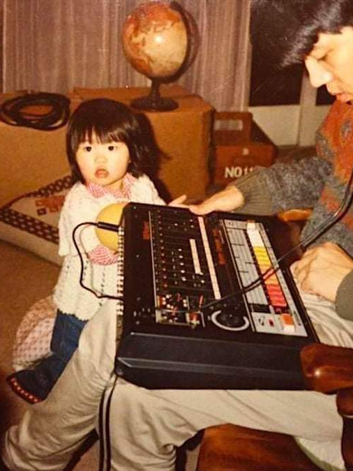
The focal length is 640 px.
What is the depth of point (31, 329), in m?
1.843
